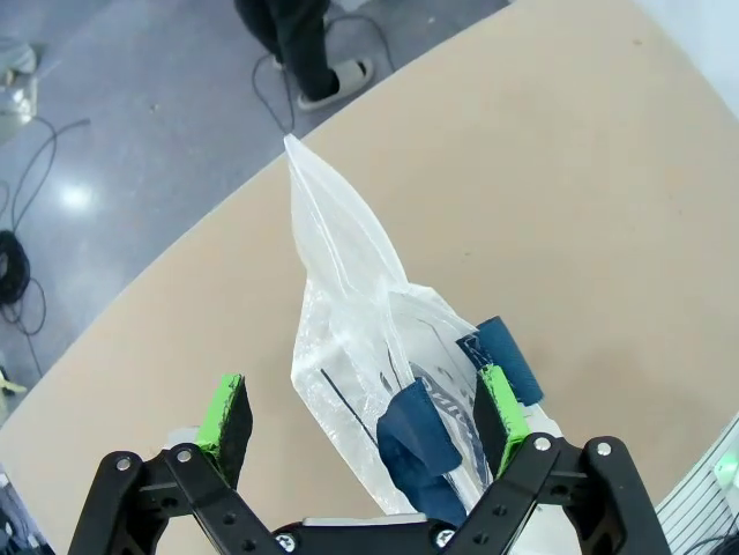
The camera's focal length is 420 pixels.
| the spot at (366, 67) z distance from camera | 137.6 cm |
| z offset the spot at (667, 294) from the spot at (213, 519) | 30.6 cm |
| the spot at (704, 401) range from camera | 36.5 cm |
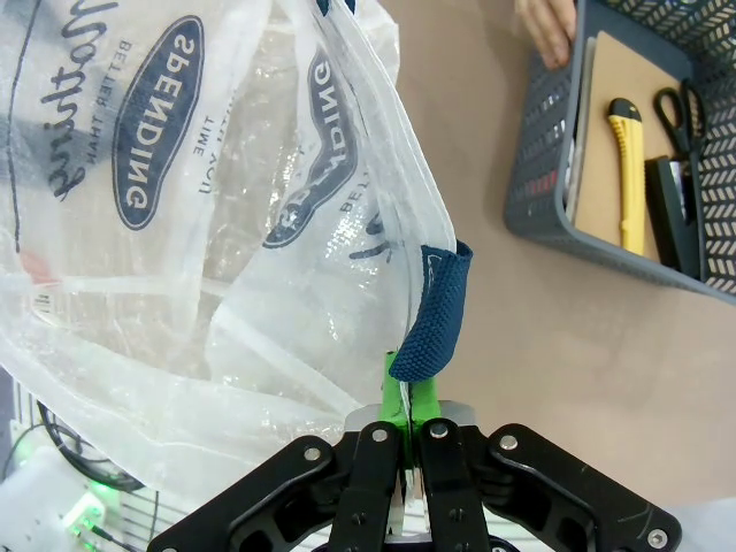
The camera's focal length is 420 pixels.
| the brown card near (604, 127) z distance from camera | 34.5 cm |
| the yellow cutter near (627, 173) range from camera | 33.9 cm |
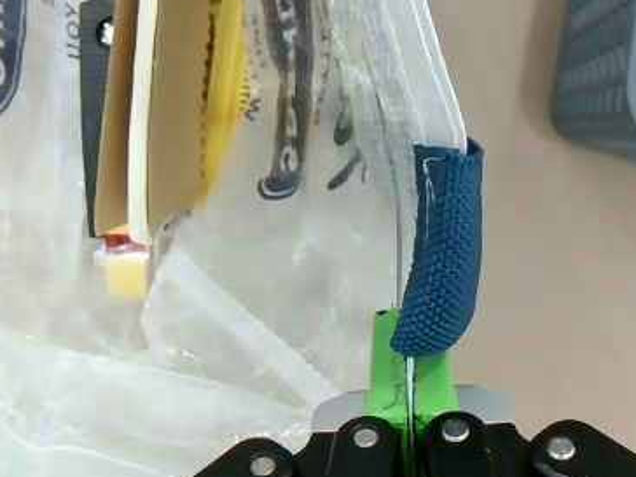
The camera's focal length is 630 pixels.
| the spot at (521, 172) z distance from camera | 34.5 cm |
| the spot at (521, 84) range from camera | 34.0 cm |
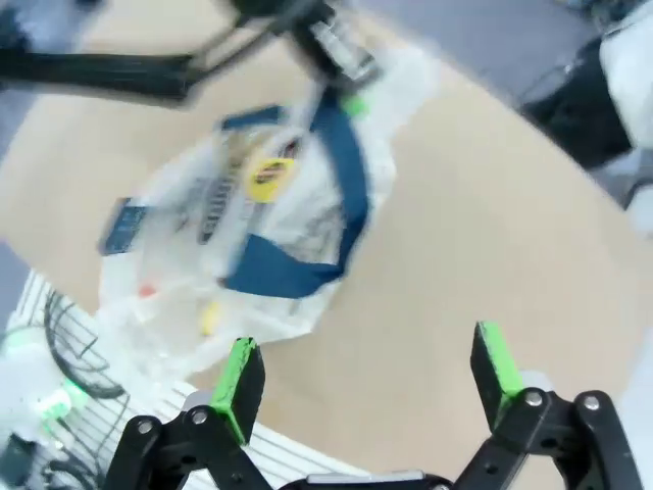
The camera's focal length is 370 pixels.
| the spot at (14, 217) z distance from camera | 43.9 cm |
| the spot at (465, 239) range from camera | 50.8 cm |
